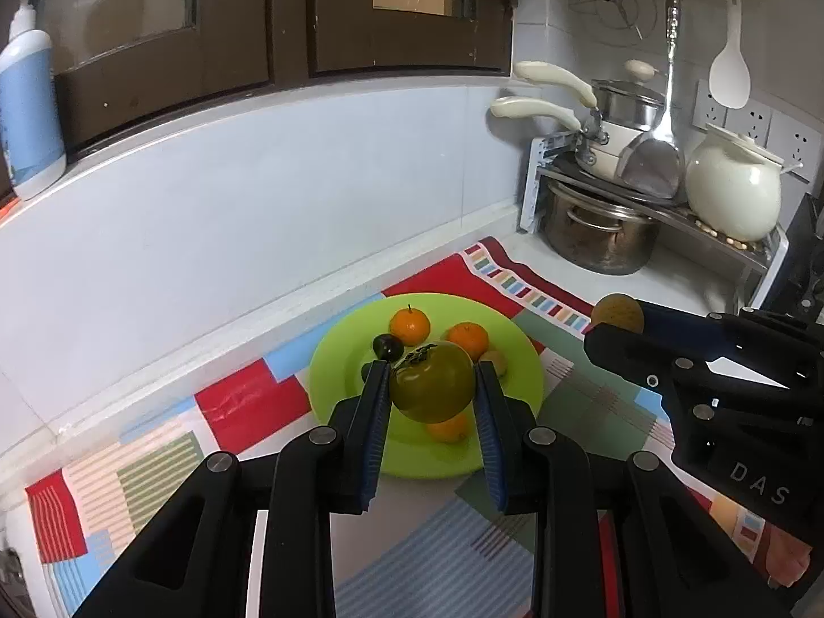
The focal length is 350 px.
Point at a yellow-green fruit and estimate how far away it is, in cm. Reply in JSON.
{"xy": [434, 384], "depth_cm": 10.1}
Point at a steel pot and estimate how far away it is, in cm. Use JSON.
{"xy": [604, 236], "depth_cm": 44.4}
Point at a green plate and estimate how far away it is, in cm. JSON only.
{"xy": [412, 453], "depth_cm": 25.1}
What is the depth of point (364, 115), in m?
0.30
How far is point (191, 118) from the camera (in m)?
0.22
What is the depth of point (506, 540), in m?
0.20
